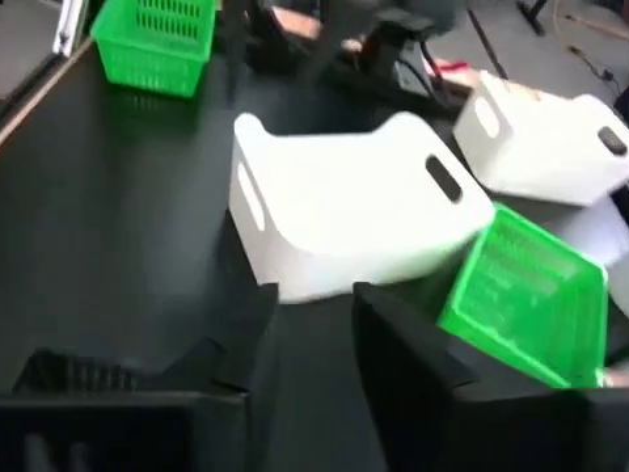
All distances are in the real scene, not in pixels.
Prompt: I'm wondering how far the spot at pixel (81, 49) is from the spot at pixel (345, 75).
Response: roughly 321mm

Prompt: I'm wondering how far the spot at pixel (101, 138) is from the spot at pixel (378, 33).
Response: roughly 366mm

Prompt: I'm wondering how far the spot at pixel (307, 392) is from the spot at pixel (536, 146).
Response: roughly 370mm

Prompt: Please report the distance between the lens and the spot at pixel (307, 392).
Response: roughly 291mm

